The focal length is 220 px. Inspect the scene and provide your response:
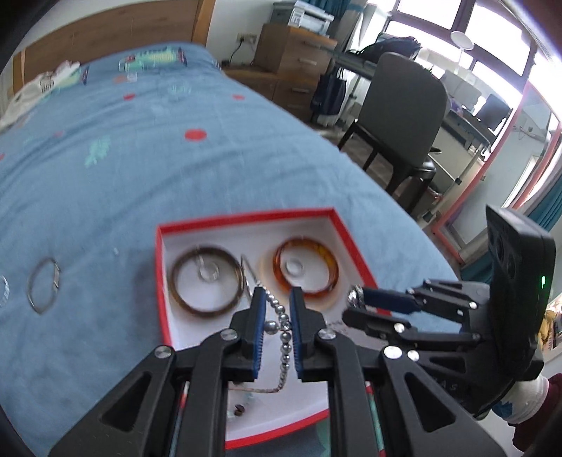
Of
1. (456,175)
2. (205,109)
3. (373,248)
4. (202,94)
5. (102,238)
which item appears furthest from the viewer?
(456,175)

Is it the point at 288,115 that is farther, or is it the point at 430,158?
the point at 430,158

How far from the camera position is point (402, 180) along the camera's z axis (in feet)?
2.742

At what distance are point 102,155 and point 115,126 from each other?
12.6cm

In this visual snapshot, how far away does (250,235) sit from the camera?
0.241 m

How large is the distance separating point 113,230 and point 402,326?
298 mm

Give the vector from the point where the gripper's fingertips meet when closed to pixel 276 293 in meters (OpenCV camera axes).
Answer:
(-0.002, 0.023, 0.086)

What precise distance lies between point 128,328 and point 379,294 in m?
0.224

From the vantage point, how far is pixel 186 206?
25.0 centimetres

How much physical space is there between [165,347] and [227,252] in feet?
0.503

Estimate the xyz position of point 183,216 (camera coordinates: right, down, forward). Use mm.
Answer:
(-114, -24, 240)

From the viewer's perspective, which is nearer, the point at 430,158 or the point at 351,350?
the point at 351,350

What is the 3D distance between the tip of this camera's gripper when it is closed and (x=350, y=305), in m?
0.070

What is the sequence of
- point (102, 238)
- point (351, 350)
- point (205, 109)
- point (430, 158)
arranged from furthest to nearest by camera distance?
point (430, 158) > point (205, 109) > point (102, 238) > point (351, 350)

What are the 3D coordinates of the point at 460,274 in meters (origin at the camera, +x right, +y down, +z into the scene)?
(1.293, 0.266, 1.108)

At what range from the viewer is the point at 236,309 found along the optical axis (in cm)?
19.7

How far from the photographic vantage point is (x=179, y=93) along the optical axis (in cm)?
49.8

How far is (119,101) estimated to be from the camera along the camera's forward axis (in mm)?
412

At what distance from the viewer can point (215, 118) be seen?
16.58 inches

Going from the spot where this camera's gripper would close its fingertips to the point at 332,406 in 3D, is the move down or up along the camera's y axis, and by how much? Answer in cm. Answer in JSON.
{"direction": "down", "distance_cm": 1.7}

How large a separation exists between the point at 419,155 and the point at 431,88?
12.22 inches

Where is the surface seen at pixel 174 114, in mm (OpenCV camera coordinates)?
(-242, -285, 402)

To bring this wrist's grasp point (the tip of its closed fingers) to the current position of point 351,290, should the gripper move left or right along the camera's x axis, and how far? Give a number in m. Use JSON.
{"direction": "right", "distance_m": 0.061}

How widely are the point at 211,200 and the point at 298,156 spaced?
189 millimetres

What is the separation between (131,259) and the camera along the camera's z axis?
18.7 cm

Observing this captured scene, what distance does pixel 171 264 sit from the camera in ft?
0.646

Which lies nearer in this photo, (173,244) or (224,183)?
(173,244)
